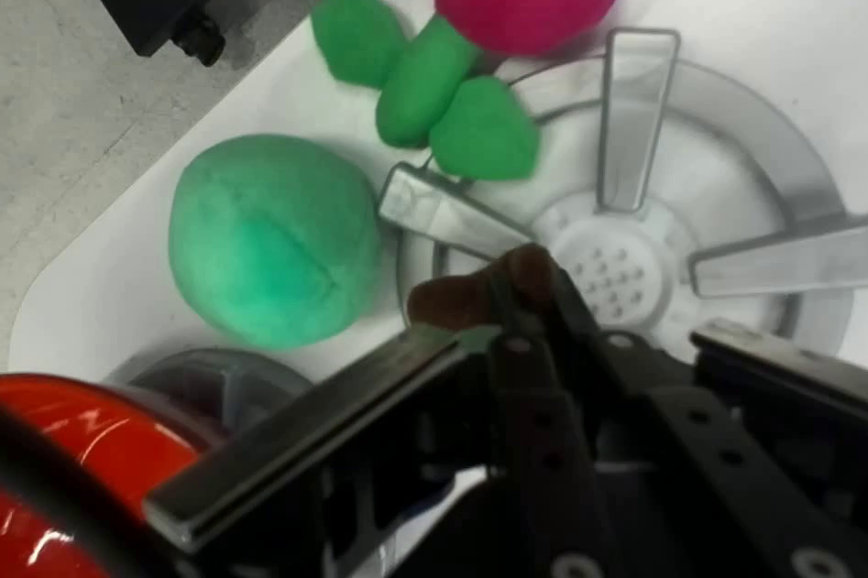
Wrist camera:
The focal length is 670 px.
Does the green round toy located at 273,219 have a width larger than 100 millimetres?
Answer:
No.
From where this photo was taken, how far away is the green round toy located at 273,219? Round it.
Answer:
18 centimetres.
